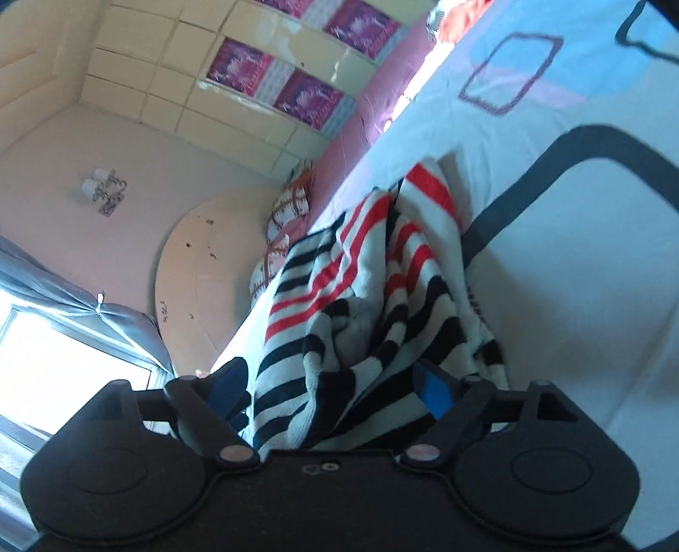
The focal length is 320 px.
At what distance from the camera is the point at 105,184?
57.79 inches

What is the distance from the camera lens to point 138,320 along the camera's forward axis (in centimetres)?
125.7

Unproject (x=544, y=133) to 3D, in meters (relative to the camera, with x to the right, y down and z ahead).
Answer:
(0.142, -0.104, 0.158)

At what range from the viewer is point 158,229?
1729mm

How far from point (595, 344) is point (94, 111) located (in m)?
3.276

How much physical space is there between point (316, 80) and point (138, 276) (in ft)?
6.236

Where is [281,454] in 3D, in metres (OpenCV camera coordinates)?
(-0.011, 0.034, 0.059)

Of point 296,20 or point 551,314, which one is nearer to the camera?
point 551,314

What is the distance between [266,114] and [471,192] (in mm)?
2537

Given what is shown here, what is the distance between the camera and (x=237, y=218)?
82.46 inches

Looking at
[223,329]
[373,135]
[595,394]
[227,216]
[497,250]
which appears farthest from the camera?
[227,216]

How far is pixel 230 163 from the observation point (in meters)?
2.497

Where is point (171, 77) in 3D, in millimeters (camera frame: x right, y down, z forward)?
(-1309, -1723, 1896)

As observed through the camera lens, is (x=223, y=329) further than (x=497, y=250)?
Yes

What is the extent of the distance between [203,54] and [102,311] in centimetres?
202.7

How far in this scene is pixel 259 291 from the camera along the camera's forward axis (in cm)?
145.6

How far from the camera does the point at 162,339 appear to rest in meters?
1.317

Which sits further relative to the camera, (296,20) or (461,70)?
(296,20)

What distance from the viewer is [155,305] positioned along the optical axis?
4.570ft

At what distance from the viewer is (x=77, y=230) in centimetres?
137.7

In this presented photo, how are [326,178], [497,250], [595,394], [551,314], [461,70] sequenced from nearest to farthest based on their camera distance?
1. [595,394]
2. [551,314]
3. [497,250]
4. [461,70]
5. [326,178]

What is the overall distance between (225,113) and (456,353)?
106.56 inches

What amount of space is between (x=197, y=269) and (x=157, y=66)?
1.832 m
